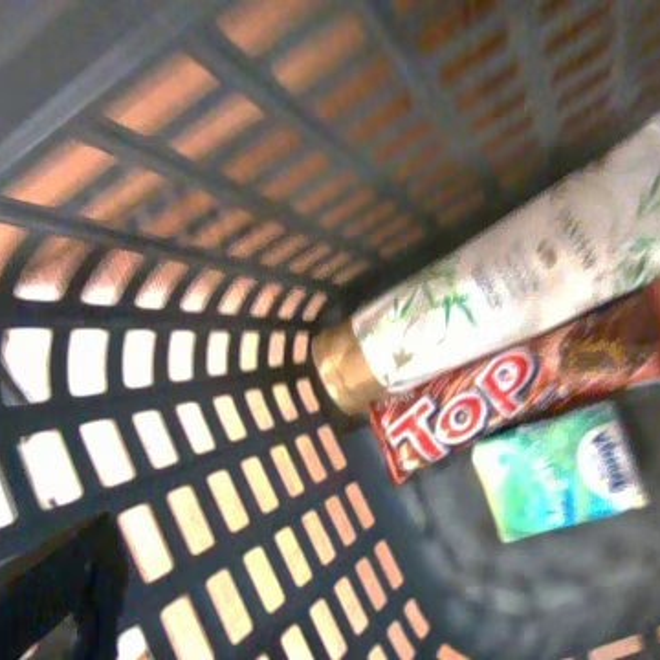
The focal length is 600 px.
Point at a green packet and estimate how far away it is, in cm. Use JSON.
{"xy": [556, 466], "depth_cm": 29.1}
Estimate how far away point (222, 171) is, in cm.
18.3
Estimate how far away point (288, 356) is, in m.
0.318
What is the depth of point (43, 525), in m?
0.179
